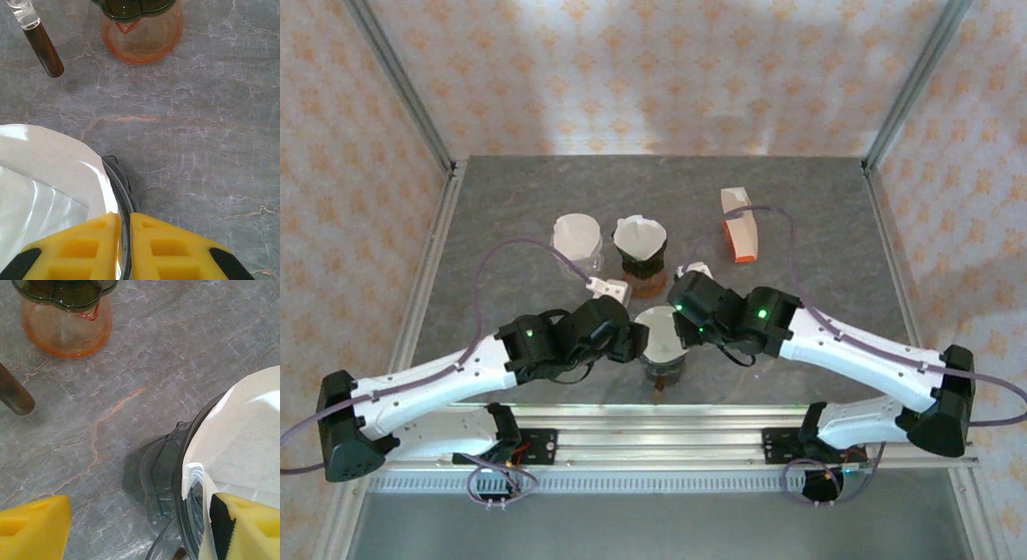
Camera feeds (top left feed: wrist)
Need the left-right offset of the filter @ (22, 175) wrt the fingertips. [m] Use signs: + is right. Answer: -0.055
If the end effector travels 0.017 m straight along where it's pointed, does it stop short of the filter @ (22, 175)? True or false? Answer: True.
